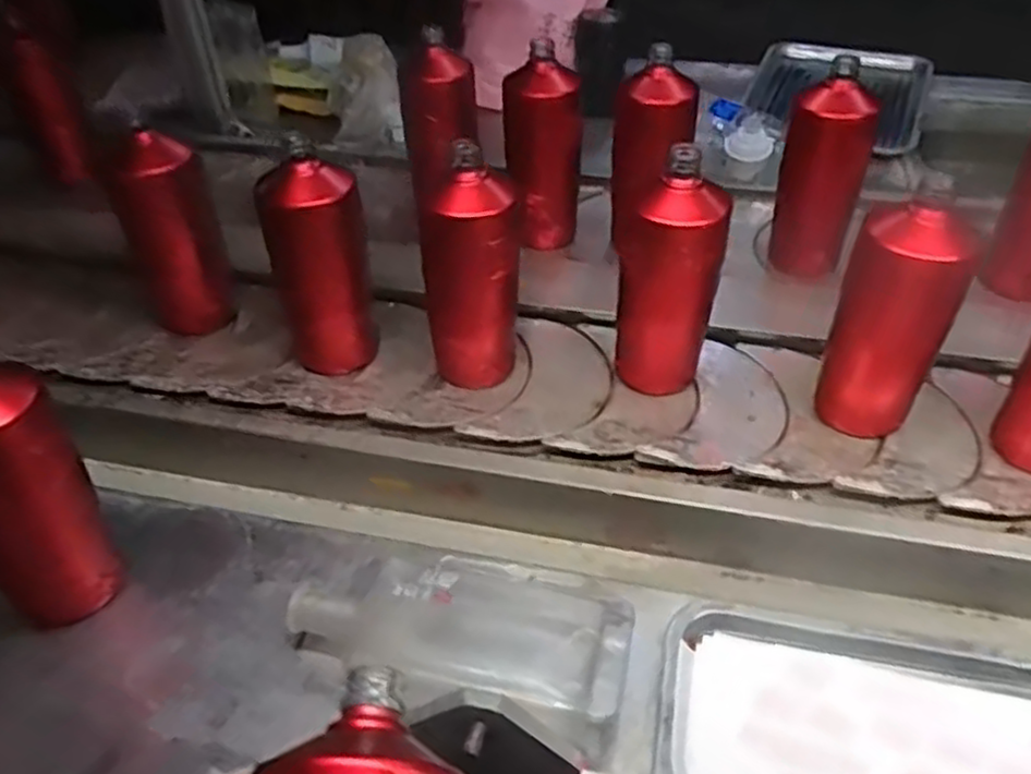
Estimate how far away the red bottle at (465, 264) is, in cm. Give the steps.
Edges: (470, 140), (470, 389)
Actual size: about 21.7 cm
Size in the image = 389 - 140 = 249 px
Focal length: about 790 px
Depth = focal length * actual size / size in the image = 790 * 21.7 / 249 = 68.8 cm
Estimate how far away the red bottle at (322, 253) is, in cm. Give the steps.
Edges: (295, 132), (348, 374)
Actual size: about 22.4 cm
Size in the image = sqrt((348 - 295)^2 + (374 - 132)^2) = 248 px
Depth = focal length * actual size / size in the image = 790 * 22.4 / 248 = 71.4 cm
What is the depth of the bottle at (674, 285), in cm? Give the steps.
Edges: (695, 145), (641, 393)
Actual size: about 21.4 cm
Size in the image = sqrt((695 - 641)^2 + (393 - 145)^2) = 254 px
Depth = focal length * actual size / size in the image = 790 * 21.4 / 254 = 66.6 cm
